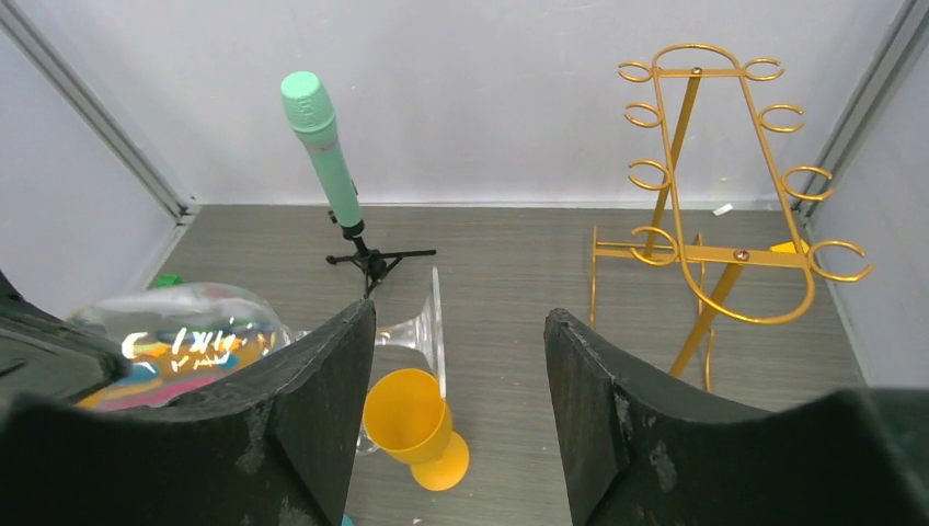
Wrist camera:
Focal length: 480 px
### How far does the hand have to reach forward to get level with the rack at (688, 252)? In cm, please.
12.9

### The rack sideways from the fingers: how far? In cm, please. Count right as positive.
15.3

